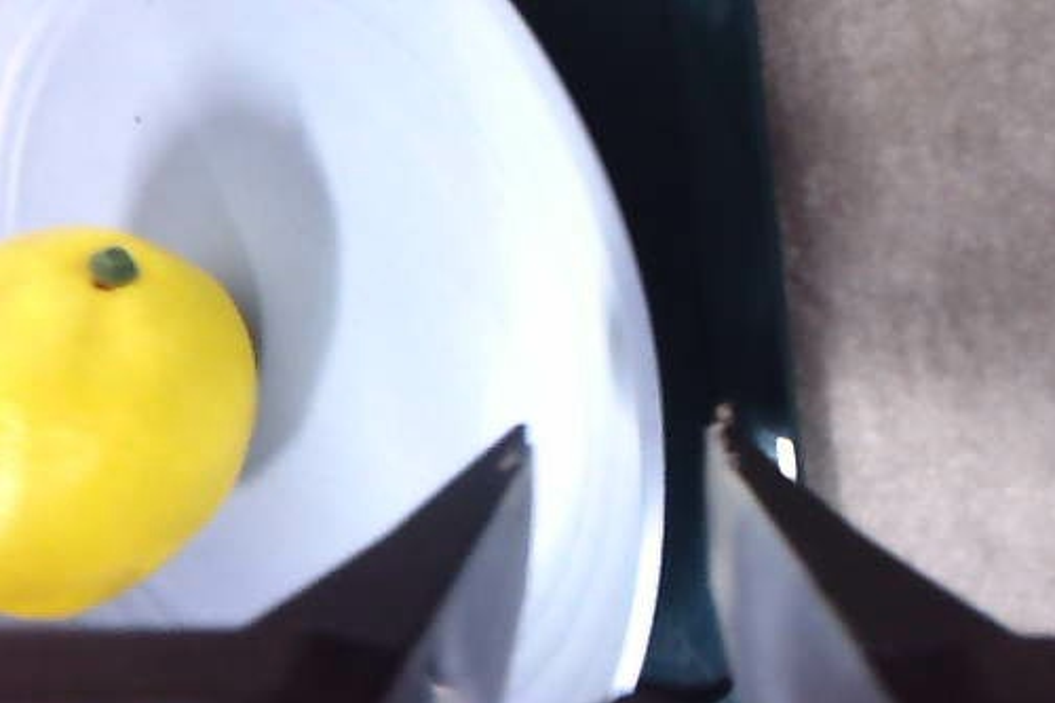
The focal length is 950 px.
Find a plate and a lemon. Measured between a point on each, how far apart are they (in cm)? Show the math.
Plate: pixel (353, 79), depth ≈ 15.3 cm
Lemon: pixel (77, 427), depth ≈ 13.8 cm
Difference across the image ≈ 6.4 cm
Depth difference = 15.3 − 13.8 = 1.5 cm
Straight-line distance = √(difference across the image² + depth difference²) = √(6.4² + 1.5²) = 6.6 cm
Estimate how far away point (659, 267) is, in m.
0.144
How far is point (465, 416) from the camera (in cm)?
16.1
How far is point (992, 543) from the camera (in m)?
0.136
